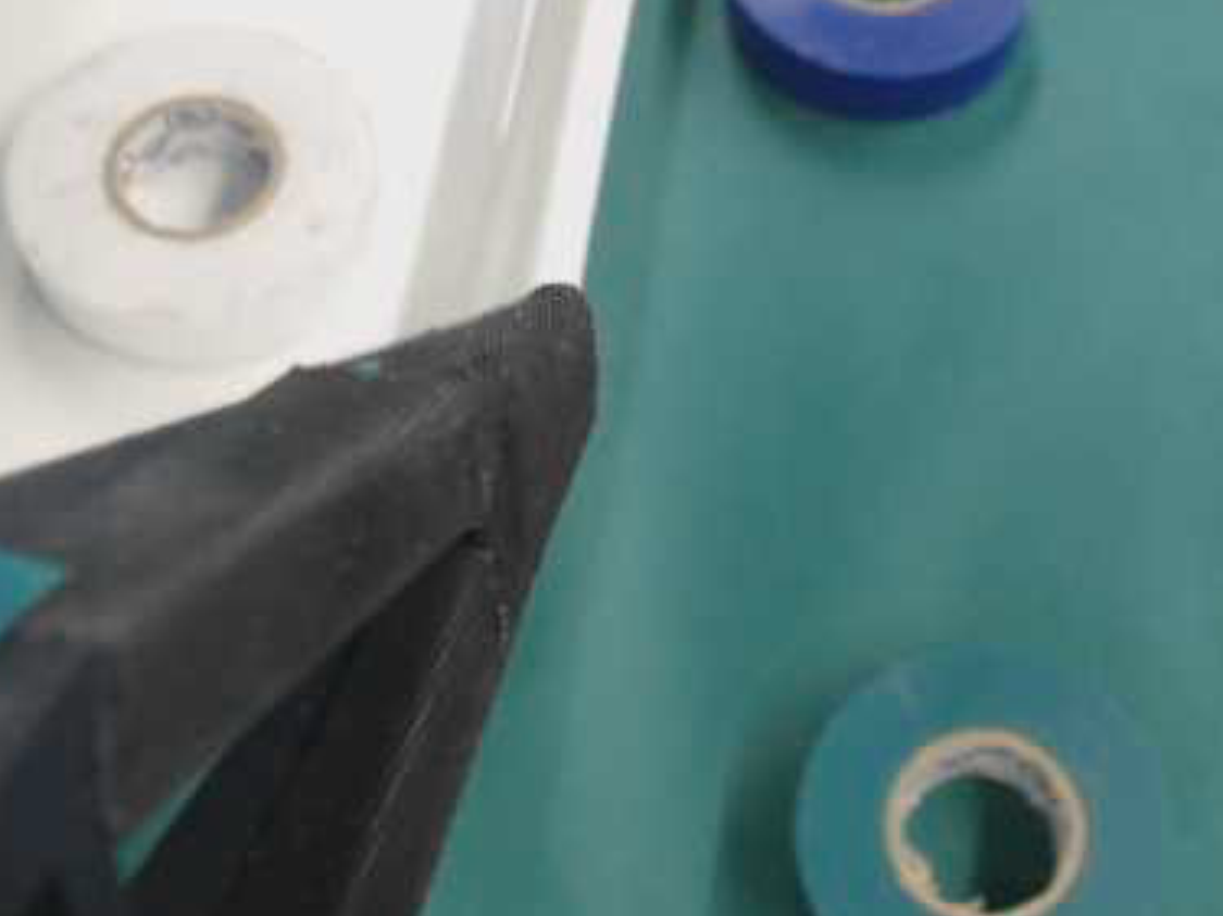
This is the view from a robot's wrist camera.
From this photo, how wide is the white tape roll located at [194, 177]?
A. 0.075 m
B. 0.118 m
A
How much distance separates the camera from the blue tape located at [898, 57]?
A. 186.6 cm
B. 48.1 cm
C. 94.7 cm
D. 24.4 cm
B
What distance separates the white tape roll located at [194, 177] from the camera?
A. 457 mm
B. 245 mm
A
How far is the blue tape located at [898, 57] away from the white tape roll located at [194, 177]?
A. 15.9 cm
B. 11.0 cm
A
